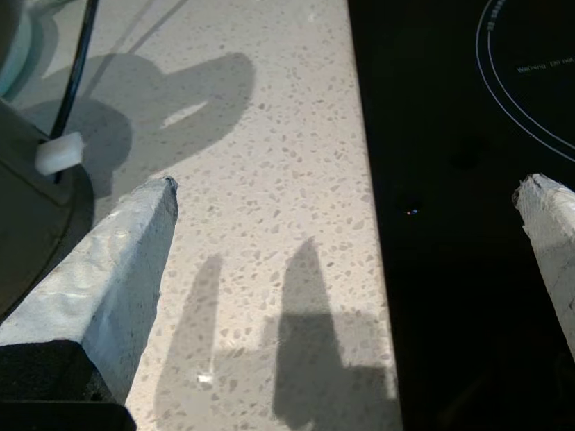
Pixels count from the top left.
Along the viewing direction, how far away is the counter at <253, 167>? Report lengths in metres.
Estimated at 0.24 metres.
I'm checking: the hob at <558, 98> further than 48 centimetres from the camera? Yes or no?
No
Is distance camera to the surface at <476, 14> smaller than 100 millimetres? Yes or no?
No
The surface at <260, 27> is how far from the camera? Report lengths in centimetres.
The camera is 30 centimetres from the surface at <260, 27>.
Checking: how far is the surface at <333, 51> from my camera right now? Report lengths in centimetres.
Maybe 27 centimetres.
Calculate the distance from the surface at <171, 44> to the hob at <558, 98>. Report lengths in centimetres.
I'd say 25 centimetres.
